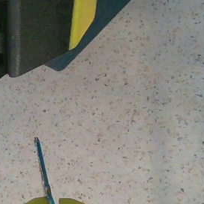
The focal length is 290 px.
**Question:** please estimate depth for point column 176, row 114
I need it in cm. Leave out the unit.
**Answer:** 25.7

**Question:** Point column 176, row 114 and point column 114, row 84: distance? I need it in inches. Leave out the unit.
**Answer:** 2.6

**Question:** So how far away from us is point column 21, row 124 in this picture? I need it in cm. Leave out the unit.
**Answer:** 33.6

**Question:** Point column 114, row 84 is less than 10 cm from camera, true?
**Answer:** no

